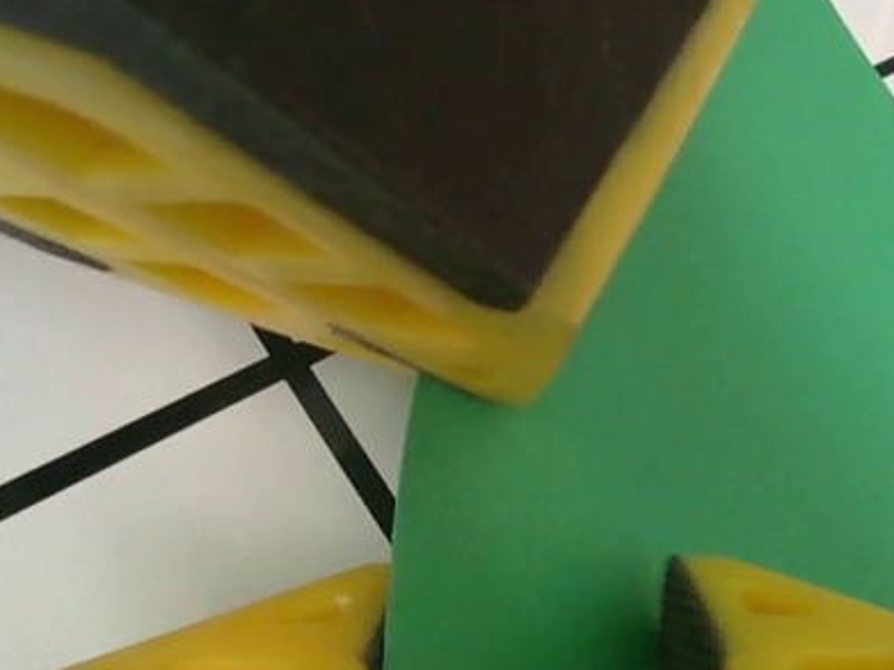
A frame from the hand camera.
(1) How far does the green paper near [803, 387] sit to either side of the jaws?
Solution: right: 3.9 cm
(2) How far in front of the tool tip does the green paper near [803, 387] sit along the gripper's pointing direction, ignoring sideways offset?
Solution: 4.5 cm
